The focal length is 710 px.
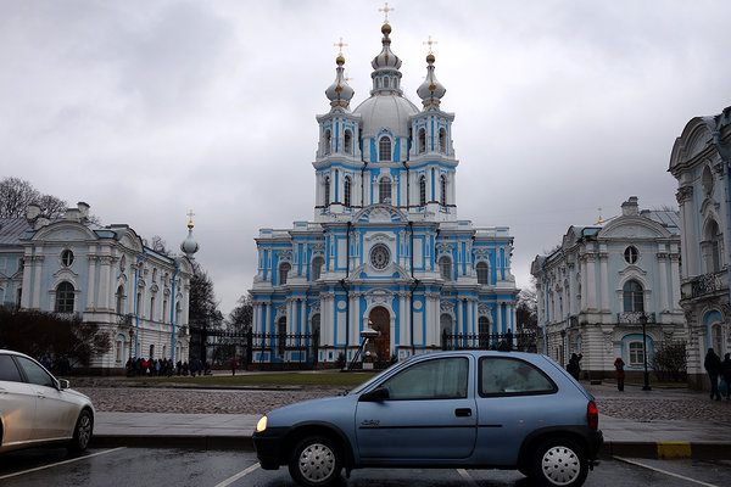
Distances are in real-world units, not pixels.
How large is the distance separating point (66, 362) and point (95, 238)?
841 cm

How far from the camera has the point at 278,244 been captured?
66.6 m

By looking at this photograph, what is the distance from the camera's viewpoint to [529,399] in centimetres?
794

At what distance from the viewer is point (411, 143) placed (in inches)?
2653

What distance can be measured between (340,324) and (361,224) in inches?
326

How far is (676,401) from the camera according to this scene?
21.6 m

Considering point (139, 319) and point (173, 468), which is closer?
point (173, 468)

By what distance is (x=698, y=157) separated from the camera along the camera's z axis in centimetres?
2700

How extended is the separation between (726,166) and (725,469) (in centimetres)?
1746

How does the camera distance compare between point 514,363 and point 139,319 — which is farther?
point 139,319

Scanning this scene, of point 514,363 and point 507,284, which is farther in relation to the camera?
point 507,284

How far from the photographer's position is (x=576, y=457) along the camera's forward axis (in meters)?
7.74

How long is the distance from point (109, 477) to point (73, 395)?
2522 millimetres

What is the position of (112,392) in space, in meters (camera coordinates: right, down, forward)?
(-8.46, 5.00, 23.78)

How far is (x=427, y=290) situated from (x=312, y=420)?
163ft

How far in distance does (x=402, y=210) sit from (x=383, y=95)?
41.9 feet

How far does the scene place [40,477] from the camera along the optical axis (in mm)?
8555

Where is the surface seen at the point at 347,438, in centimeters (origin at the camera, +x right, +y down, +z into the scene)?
(-19, 215, 781)

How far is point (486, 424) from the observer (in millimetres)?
7770

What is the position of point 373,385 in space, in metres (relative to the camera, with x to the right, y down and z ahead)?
(0.09, 1.64, 8.20)

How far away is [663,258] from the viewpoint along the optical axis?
1586 inches

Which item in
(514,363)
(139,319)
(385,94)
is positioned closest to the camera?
(514,363)

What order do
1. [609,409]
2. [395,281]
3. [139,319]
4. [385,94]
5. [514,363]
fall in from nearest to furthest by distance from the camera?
1. [514,363]
2. [609,409]
3. [139,319]
4. [395,281]
5. [385,94]
